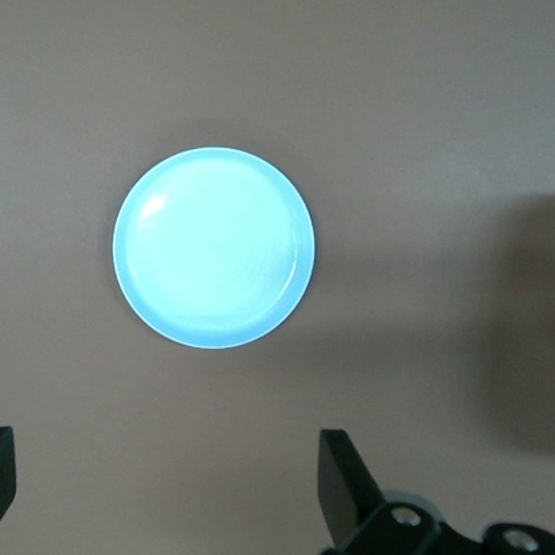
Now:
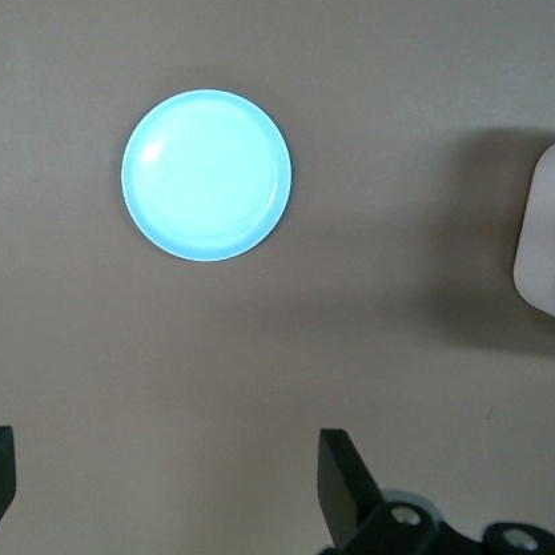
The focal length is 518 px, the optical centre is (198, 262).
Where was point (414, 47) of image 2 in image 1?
[455, 100]
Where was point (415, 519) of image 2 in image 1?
on the gripper
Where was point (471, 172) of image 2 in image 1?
[526, 243]
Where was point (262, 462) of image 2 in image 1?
out of view
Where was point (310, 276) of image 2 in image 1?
[336, 365]
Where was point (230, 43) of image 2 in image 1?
[242, 93]
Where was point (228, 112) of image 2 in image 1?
[239, 172]
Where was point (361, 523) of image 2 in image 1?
on the gripper
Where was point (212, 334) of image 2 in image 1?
[218, 434]
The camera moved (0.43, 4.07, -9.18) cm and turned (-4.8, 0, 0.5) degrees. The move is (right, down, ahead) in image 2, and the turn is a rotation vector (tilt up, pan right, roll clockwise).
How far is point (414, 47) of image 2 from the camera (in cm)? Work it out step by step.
Same point in image 1: (455, 100)
Lens distortion: small
With the camera's turn undone = (455, 100) rotated by (4.8, 0, -0.5) degrees = (461, 49)
Disparity in x = 461 - 414 = 47 px
Pixels from centre = 461 - 198 = 263 px
Depth = (focal length * move right - pixels from centre * move ahead) / disparity = (518 * 0.43 - 263 * (-9.18)) / 47 = (222.74 - (-2414.34)) / 47 = 2637.08 / 47 = 56.1 cm
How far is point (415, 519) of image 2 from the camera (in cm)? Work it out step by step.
Same point in image 1: it moves with the camera, so can't triangulate
Estimated depth ~ 10.3 cm
